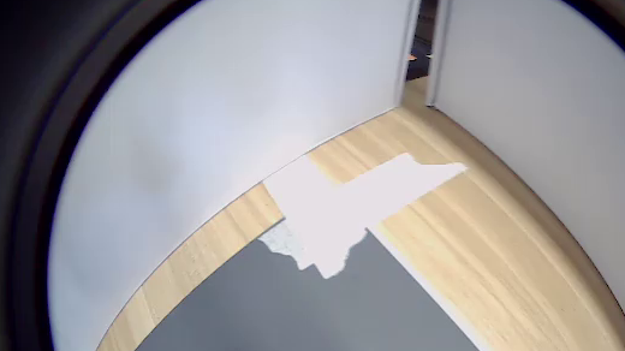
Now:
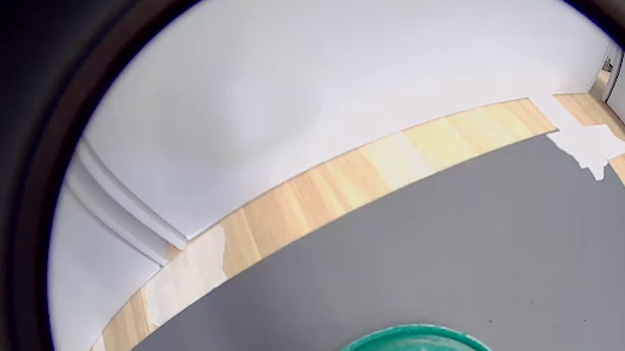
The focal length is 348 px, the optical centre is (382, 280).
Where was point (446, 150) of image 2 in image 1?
[162, 301]
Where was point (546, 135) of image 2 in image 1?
[260, 237]
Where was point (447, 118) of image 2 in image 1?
[169, 259]
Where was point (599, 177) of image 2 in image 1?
[331, 271]
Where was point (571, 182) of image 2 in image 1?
[277, 297]
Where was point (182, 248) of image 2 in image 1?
out of view
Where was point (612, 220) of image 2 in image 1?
[343, 332]
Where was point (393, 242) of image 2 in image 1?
out of view
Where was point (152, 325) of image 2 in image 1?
out of view
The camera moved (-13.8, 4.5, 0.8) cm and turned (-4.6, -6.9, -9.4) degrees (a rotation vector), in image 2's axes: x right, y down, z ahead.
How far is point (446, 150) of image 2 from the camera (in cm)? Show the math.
Match in image 1: (162, 301)
Lens distortion: too large to triangulate
Depth by eye ≈ 15.7 cm
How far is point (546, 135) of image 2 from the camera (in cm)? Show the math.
Match in image 1: (260, 237)
Lens distortion: too large to triangulate
Depth by eye ≈ 16.4 cm
